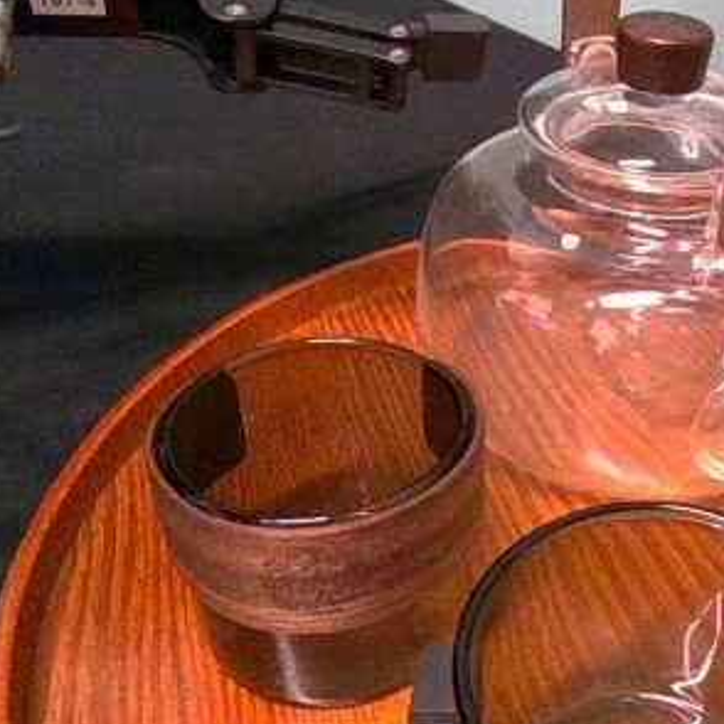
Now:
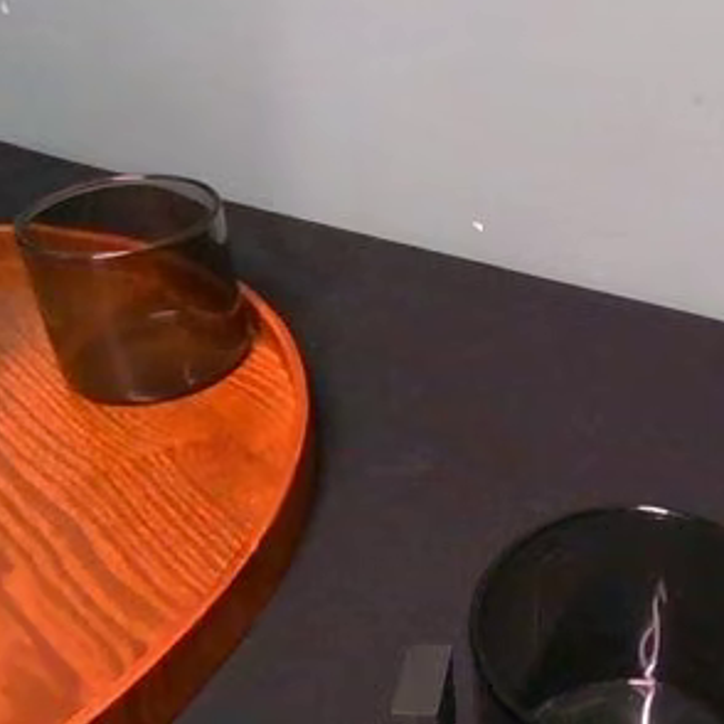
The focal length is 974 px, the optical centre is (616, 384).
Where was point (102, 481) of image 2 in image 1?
out of view
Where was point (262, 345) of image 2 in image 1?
out of view
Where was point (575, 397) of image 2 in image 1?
out of view
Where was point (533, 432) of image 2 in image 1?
out of view
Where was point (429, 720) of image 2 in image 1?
on the gripper
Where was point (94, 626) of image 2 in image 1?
out of view
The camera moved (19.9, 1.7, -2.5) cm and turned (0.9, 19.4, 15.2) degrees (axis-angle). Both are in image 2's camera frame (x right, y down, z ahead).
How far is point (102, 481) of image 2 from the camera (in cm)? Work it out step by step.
Same point in image 1: out of view, so can't triangulate
Depth ≈ 30.3 cm
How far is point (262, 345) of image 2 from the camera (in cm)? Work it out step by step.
Same point in image 1: out of view, so can't triangulate
Depth ≈ 36.7 cm
